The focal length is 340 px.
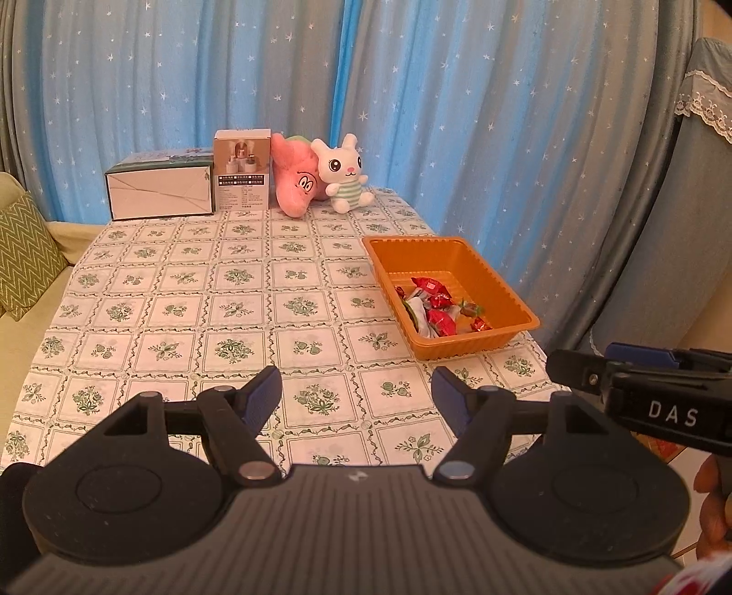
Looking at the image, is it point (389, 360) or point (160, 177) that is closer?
point (389, 360)

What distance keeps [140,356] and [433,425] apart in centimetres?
39.6

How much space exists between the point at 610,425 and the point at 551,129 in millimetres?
1199

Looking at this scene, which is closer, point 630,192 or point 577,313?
point 630,192

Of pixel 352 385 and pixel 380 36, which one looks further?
pixel 380 36

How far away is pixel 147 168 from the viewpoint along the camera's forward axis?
64.2 centimetres

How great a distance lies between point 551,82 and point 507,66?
182 millimetres

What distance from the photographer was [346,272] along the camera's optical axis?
621mm

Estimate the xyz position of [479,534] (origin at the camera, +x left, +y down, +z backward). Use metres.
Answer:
(-0.020, 0.040, -0.042)

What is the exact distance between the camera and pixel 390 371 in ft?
1.461

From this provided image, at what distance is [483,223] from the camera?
1.105 metres

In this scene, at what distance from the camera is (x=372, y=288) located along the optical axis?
592mm

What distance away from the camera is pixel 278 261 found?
0.623 meters

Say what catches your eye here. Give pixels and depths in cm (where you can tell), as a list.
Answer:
- pink plush [295,179]: 77.8 cm
- orange plastic tray [499,286]: 53.8 cm
- taller carton [243,170]: 73.0 cm
- white bunny plush [343,176]: 77.8 cm
- floral checked tablecloth [229,311]: 49.9 cm
- green cushion [23,256]

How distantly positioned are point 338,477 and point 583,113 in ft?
4.320

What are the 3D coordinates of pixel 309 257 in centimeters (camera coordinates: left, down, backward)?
(9.1, -6.0, -64.3)

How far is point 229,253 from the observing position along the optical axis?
0.622 metres

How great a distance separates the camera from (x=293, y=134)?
35.72 inches
